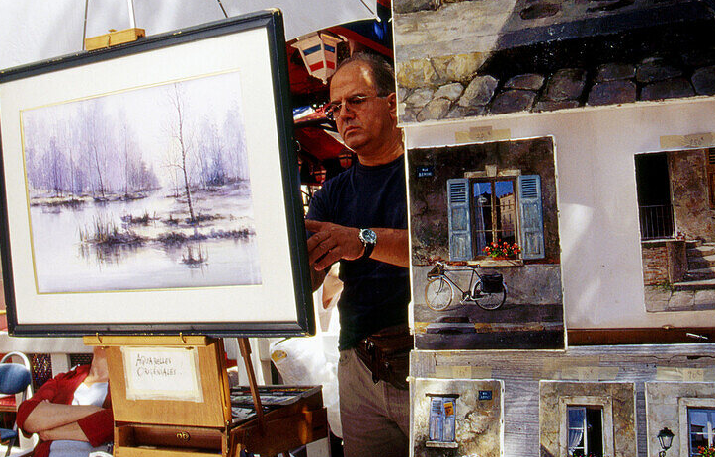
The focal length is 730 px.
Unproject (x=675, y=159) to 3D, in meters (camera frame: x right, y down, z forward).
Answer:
(0.48, -0.10, 1.10)

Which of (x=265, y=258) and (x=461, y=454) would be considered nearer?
(x=461, y=454)

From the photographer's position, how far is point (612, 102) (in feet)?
3.64

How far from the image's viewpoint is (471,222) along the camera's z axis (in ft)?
3.97

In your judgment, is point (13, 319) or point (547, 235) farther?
point (13, 319)

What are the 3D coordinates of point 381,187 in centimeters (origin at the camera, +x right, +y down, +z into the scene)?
(7, -12, 205)

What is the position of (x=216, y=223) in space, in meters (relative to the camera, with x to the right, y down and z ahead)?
(-0.30, -0.01, 1.54)

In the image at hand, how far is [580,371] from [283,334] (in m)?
0.60

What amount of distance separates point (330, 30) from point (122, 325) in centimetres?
242

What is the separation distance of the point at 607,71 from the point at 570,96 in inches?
2.6

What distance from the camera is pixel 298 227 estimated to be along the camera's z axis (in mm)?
1440

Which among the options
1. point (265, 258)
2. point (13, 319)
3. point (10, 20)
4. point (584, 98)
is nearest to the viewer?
point (584, 98)

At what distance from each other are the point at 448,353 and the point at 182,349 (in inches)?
27.5

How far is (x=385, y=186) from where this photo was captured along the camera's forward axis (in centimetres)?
203

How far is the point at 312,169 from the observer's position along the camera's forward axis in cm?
785

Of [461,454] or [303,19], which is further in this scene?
[303,19]

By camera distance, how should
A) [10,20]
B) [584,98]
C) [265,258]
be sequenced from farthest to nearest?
[10,20] > [265,258] > [584,98]

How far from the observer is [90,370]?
2646mm

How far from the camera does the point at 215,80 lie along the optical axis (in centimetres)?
150

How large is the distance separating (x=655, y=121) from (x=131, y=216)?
1.11 meters

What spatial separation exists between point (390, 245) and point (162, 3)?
4.96 feet

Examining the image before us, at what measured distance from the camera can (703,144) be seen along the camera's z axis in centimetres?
108

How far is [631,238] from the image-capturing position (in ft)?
3.71
